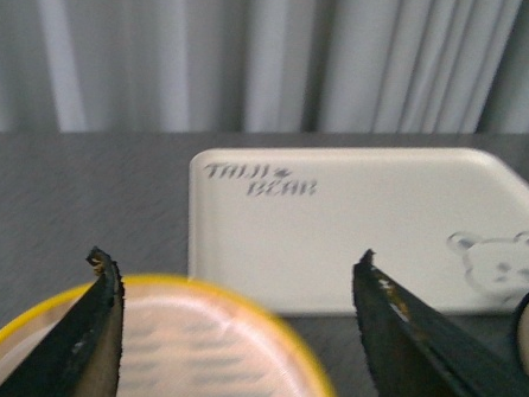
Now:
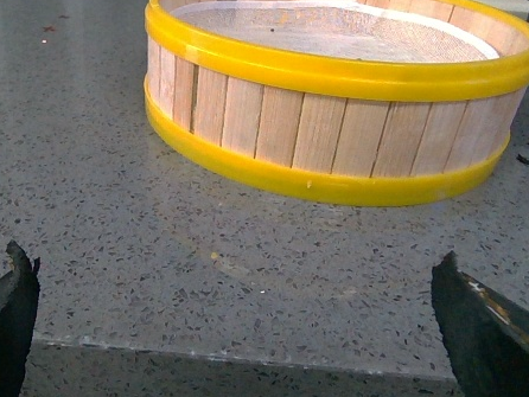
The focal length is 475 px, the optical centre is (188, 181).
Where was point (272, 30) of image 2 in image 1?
hidden
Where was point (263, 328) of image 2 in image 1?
out of view
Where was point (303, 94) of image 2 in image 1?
out of view
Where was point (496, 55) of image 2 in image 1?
out of view
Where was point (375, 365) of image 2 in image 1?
out of view
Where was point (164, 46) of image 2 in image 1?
out of view
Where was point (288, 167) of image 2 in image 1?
out of view
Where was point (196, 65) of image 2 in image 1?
out of view
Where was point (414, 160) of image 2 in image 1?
out of view
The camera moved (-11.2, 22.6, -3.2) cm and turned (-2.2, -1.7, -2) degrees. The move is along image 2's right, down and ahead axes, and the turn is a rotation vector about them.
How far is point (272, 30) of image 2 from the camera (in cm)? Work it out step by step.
Match in image 1: hidden, so can't triangulate
Depth ≈ 36.5 cm
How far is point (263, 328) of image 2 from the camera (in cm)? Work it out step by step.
Match in image 1: out of view, so can't triangulate
Depth ≈ 15.6 cm
